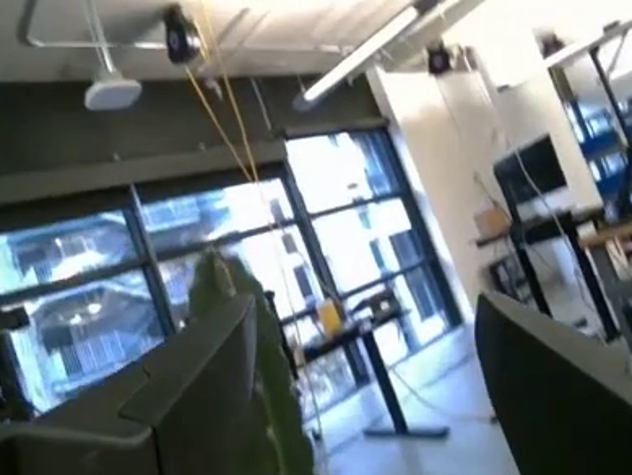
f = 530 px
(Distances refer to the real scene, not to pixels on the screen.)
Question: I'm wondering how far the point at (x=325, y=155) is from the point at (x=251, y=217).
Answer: 0.94 m

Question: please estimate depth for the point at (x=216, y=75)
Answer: 4.05 m

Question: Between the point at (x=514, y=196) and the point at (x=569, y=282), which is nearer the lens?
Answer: The point at (x=514, y=196)

